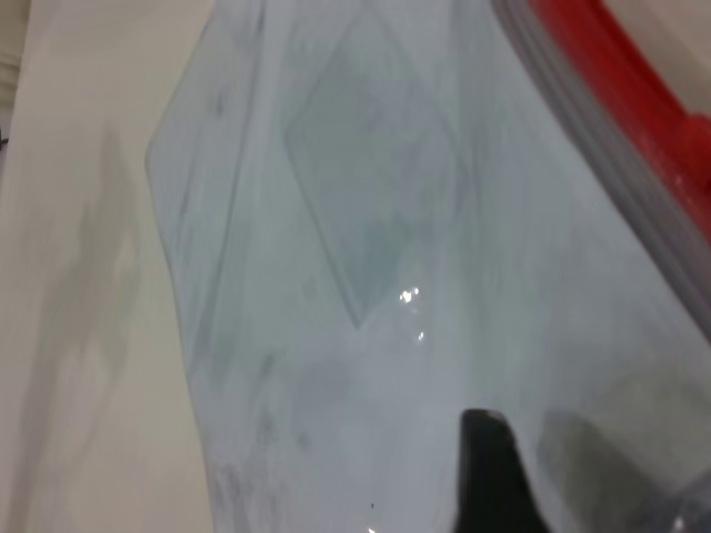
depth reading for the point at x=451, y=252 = 18.0 cm.
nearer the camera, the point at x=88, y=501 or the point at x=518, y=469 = The point at x=518, y=469.
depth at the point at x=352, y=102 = 21.9 cm.
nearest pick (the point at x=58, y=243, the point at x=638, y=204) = The point at x=638, y=204.
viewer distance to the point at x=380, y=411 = 19.9 cm.
